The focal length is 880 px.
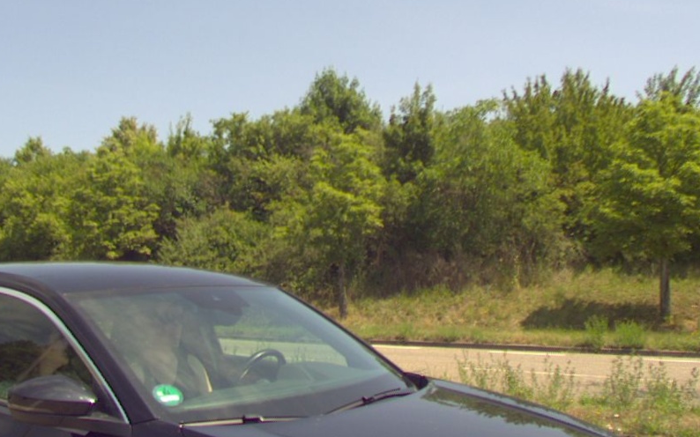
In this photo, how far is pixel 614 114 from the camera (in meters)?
33.9

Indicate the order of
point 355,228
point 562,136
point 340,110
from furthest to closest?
point 340,110 → point 562,136 → point 355,228

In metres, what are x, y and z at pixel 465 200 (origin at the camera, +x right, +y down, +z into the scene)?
(3.91, -0.59, 31.76)

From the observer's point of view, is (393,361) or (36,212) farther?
(36,212)

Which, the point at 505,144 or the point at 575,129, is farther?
the point at 575,129

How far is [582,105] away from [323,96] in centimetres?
1201

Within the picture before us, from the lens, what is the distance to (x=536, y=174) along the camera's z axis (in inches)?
1200

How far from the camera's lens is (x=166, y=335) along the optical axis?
3.92 meters

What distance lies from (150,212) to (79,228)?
9.81 feet

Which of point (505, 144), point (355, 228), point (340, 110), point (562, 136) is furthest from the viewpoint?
point (340, 110)

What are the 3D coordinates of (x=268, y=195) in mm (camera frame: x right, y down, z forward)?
(-3291, -883, 34782)

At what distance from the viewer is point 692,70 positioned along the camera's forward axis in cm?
3986

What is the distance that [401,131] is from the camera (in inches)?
1268

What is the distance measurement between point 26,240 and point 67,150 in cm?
1249

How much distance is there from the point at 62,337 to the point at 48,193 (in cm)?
3631

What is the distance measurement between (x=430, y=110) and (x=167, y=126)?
1429 centimetres

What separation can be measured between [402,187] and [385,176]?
31.7 inches

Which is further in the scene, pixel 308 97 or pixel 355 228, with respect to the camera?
pixel 308 97

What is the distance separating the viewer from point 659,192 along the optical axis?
2457 cm

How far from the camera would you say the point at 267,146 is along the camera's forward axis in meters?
36.0

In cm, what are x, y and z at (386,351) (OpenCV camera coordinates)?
(15, 55, 376)

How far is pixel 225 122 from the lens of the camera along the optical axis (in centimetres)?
3571

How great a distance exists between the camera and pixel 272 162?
3455 cm
